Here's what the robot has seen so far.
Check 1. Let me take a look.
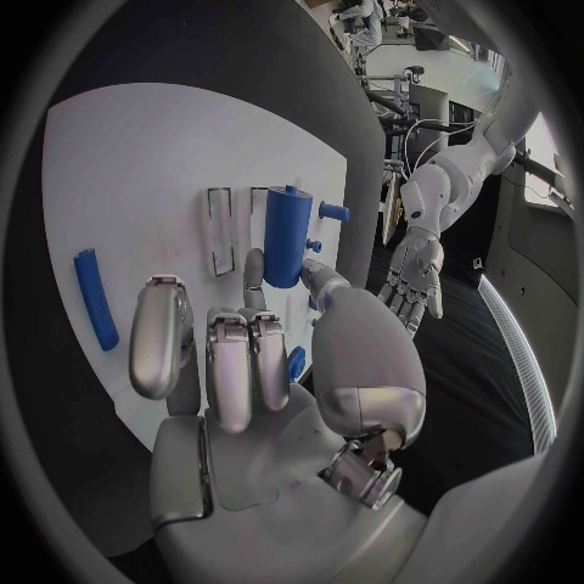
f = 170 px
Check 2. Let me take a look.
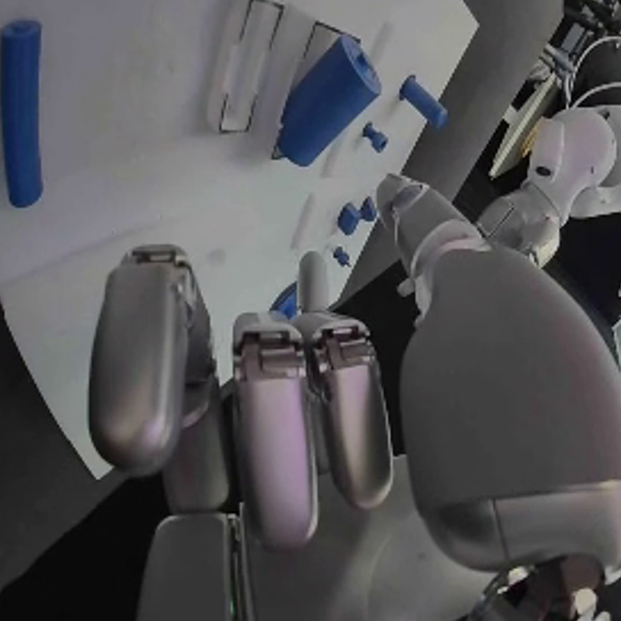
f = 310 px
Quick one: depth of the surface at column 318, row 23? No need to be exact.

5 inches

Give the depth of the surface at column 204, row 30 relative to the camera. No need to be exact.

4 inches

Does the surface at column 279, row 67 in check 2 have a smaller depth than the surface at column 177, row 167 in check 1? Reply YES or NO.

NO

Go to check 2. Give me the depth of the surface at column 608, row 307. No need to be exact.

68 inches

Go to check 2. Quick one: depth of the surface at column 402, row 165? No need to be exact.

14 inches

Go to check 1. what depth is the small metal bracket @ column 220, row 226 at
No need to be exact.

5 inches

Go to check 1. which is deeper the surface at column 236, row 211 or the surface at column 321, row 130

the surface at column 321, row 130

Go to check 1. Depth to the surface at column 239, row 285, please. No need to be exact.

6 inches

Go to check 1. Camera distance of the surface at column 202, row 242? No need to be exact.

5 inches

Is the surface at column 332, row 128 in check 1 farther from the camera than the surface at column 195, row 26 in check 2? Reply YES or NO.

YES

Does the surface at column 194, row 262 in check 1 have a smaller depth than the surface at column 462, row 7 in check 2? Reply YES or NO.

YES

